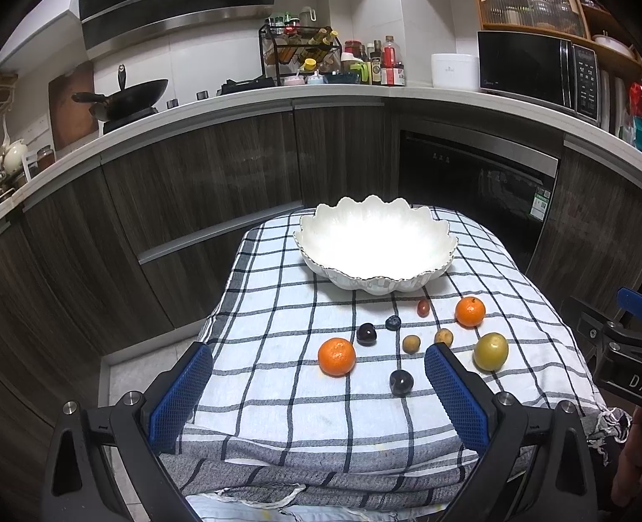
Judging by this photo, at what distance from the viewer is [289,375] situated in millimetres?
286

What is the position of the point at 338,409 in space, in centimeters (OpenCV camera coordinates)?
(1.9, 16.0, 24.5)

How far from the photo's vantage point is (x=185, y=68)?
80.9 cm

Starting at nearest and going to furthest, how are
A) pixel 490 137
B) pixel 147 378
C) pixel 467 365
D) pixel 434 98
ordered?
pixel 467 365 < pixel 490 137 < pixel 434 98 < pixel 147 378

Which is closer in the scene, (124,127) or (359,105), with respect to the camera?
(124,127)

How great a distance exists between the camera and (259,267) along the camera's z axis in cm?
47.0

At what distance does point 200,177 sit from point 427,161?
2.389ft

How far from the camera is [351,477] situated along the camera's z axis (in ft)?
0.559

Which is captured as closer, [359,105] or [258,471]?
[258,471]

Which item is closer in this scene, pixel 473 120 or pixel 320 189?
pixel 473 120

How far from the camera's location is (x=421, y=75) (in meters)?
0.824

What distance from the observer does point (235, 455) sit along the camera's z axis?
0.636 ft

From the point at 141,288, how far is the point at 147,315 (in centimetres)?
12.2

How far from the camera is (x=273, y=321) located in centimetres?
36.3

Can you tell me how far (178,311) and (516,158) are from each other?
3.807ft

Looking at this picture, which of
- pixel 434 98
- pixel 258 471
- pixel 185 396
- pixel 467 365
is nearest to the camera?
pixel 185 396

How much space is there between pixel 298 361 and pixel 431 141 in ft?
2.574

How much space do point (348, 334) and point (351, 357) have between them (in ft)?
0.198

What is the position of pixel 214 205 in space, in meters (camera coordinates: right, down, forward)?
(-0.319, -0.168, 0.719)

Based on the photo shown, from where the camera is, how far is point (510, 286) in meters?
0.367

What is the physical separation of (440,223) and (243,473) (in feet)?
1.610

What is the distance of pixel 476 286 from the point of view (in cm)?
38.7

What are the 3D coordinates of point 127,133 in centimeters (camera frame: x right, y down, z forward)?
(-49.4, -33.5, 46.2)
